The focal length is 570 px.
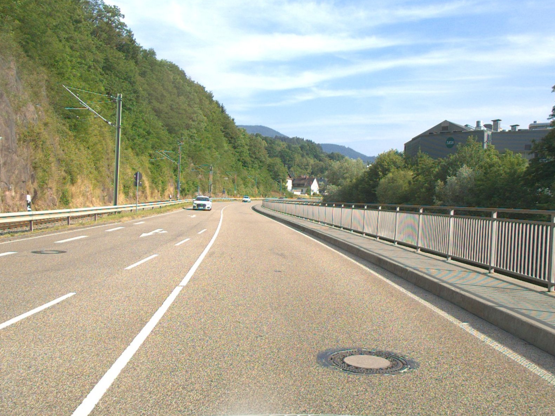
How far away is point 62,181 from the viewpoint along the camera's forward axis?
47.5m

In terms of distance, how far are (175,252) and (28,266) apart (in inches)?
156

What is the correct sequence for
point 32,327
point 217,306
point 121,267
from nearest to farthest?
1. point 32,327
2. point 217,306
3. point 121,267

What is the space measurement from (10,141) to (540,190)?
55.4 meters

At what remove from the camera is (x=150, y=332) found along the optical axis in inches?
243

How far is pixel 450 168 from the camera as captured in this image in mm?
69244

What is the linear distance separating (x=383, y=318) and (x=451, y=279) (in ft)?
8.70

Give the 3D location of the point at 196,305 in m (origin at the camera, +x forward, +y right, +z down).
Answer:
(7.55, -1.08, 1.25)

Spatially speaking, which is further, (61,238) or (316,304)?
(61,238)

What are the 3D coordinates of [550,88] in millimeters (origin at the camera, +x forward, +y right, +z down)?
(58223, 27947, -11637)

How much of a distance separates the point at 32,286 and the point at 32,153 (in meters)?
33.6

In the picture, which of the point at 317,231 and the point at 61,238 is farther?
the point at 317,231

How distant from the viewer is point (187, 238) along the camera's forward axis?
18.7 m

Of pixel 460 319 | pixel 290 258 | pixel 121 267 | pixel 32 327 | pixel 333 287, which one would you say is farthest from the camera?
pixel 290 258

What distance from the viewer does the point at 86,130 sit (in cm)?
5526

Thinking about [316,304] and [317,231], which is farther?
[317,231]

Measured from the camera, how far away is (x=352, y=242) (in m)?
16.9

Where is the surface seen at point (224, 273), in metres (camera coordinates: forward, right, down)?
(10.81, -1.01, 1.19)

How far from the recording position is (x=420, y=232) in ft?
50.5

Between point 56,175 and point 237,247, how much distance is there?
3395 cm

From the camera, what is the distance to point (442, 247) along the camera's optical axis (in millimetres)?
13754

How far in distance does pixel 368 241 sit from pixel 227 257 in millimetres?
4735

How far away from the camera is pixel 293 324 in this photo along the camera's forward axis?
667 cm
